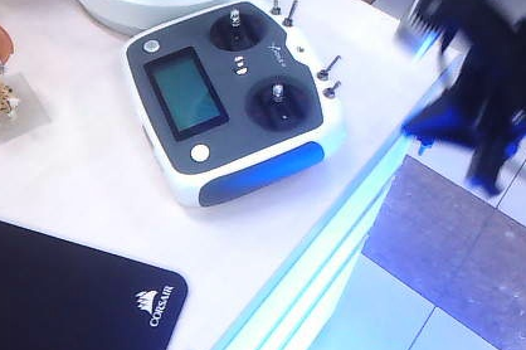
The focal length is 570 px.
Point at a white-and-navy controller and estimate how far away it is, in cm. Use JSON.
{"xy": [238, 105], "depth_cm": 43.9}
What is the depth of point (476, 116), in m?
0.377
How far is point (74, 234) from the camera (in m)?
0.422
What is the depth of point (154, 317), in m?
0.387
